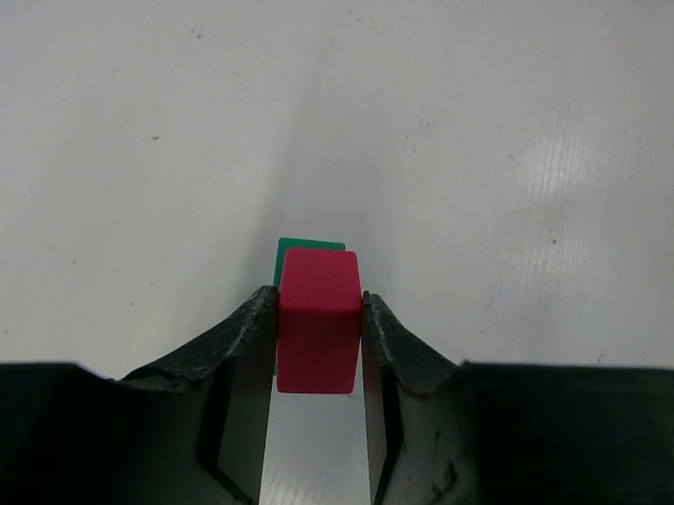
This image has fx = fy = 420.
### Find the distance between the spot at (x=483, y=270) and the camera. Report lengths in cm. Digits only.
26.4

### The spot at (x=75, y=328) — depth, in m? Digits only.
0.242

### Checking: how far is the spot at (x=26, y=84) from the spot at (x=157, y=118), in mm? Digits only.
90

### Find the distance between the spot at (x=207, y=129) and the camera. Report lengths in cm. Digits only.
27.3

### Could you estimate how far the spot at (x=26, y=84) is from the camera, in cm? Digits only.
27.2

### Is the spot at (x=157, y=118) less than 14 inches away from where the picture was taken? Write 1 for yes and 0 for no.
1

